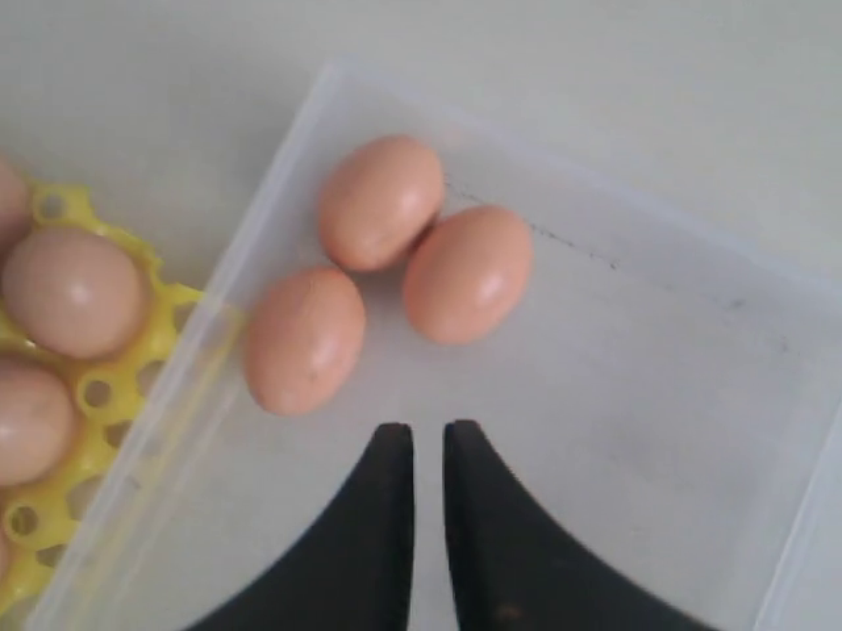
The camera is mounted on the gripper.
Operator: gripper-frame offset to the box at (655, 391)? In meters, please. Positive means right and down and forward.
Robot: (0.098, 0.059, 0.135)
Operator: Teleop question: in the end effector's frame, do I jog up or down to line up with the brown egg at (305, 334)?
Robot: down
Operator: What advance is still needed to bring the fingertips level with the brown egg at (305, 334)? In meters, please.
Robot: 0.112
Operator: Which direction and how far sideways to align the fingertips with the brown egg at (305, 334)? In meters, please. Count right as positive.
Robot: -0.041
